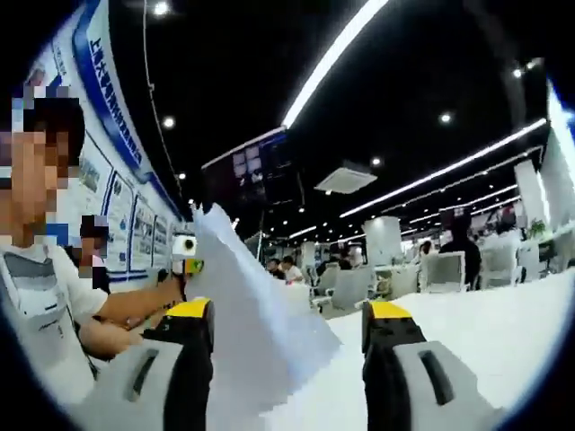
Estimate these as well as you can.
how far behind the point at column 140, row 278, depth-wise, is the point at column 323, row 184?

1.44 m

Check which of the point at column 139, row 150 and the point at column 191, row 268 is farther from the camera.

the point at column 139, row 150

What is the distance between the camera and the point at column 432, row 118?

2.09 m

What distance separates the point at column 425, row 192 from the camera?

4.47 m

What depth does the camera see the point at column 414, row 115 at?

2.13 m

